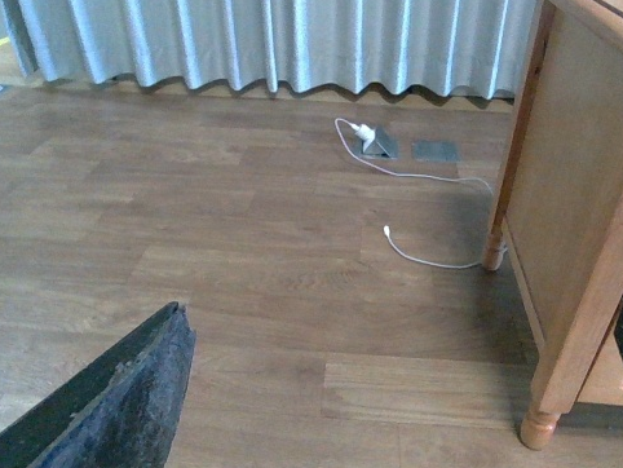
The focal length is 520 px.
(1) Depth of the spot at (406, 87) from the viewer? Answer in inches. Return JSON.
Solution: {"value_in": 66.3}
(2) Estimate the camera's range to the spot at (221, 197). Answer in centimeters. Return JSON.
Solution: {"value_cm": 118.7}
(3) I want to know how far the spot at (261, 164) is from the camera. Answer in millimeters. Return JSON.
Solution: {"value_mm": 1319}
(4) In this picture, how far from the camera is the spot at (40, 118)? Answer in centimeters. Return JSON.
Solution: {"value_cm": 155.0}
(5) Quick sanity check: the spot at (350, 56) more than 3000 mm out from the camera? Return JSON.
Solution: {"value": false}
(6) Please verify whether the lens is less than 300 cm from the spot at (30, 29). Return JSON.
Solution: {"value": true}
